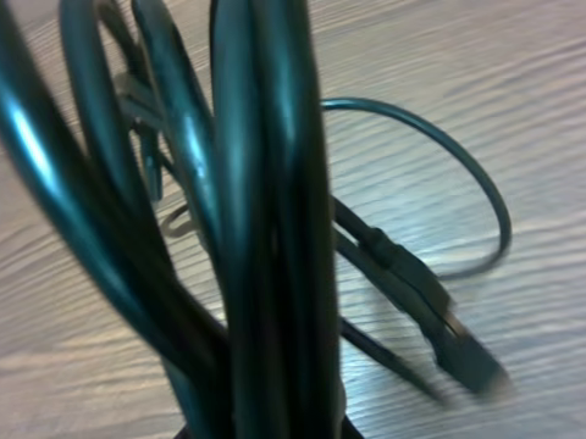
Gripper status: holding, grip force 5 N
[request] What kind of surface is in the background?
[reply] It is a greyish-brown surface with a wood-grain pattern.
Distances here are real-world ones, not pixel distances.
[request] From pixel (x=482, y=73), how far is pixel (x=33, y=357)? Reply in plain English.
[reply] Somewhere around 44.6 cm.
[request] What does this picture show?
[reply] A close-up of several thick, shiny dark tubes or fingers in the foreground, with a thin dark cable and its connectors behind them on a wood-grain surface.
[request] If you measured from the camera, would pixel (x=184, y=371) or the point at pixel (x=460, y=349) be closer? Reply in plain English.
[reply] Pretty sure it's pixel (x=184, y=371).
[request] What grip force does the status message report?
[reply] 5 N
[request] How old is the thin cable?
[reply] I can't tell its age from the photo.
